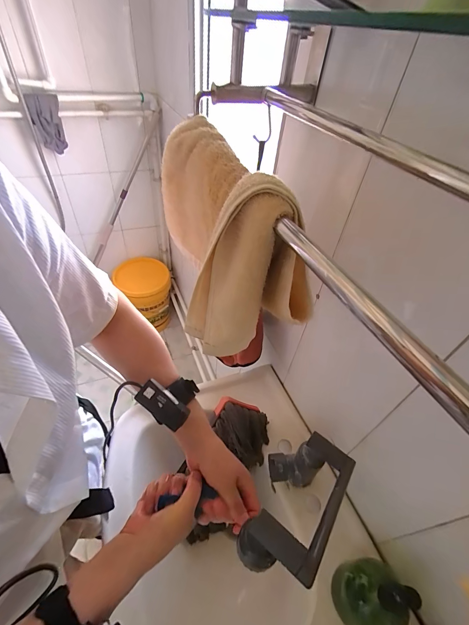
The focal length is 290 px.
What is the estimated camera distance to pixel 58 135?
1053mm

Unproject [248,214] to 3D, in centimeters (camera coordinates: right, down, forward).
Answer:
(1.2, -8.5, 25.1)

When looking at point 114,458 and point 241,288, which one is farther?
point 114,458

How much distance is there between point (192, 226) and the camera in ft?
1.385

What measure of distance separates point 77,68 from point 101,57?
0.090 meters

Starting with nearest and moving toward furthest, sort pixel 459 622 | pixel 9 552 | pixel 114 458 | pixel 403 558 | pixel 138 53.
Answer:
1. pixel 9 552
2. pixel 459 622
3. pixel 403 558
4. pixel 114 458
5. pixel 138 53

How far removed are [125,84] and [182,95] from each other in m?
0.297

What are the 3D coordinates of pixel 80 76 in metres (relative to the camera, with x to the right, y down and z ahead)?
(-0.539, -0.828, 1.012)

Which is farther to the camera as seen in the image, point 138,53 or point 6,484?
point 138,53

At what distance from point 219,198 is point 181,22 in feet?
2.514

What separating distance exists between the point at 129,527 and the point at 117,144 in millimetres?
1301

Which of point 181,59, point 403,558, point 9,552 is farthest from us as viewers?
point 181,59

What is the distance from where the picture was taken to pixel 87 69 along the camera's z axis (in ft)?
3.283

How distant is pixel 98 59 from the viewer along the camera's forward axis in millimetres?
988

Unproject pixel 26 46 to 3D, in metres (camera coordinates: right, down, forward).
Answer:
(-0.650, -0.833, 0.904)

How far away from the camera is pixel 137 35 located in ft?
3.134

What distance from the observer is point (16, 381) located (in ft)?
0.669

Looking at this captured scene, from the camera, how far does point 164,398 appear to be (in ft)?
1.201

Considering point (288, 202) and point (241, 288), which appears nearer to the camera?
point (288, 202)

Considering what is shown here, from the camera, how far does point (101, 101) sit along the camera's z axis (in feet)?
3.463

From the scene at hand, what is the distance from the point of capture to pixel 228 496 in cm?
38.1

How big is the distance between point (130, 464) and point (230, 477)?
0.276 meters

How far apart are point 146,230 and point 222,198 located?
51.49 inches
